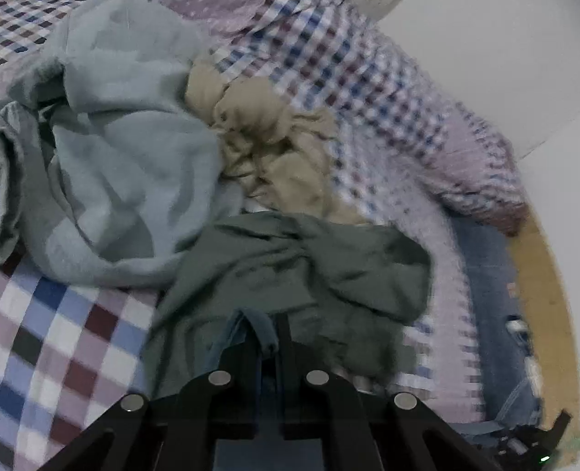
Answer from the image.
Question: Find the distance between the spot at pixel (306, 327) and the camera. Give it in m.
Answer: 0.255 m

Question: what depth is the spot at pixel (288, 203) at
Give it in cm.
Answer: 36.5 cm

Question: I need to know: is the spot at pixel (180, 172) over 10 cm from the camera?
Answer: yes

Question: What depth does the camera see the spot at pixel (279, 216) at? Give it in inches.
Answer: 11.9 in

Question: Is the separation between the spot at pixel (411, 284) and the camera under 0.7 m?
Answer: yes

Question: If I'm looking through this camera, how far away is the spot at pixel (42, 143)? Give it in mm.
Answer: 180 mm

